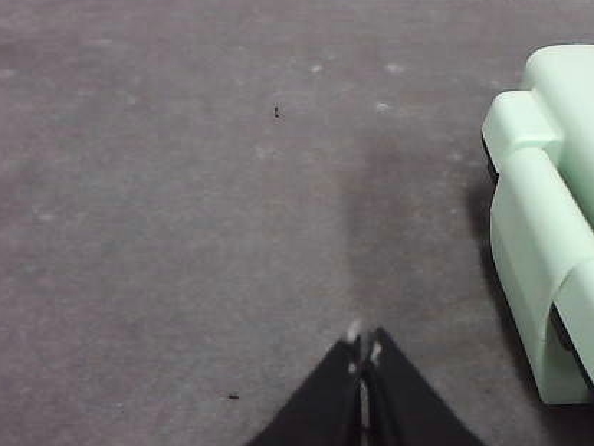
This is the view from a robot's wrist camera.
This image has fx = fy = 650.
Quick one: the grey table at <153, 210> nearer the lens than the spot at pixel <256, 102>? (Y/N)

Y

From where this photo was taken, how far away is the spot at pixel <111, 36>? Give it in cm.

Approximately 57.6 cm.

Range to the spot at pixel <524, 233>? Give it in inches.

Looks like 9.4 in.

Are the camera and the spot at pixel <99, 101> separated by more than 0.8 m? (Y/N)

N

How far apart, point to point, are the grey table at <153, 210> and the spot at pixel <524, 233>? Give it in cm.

20.2 cm

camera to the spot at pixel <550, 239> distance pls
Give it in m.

0.221 m.

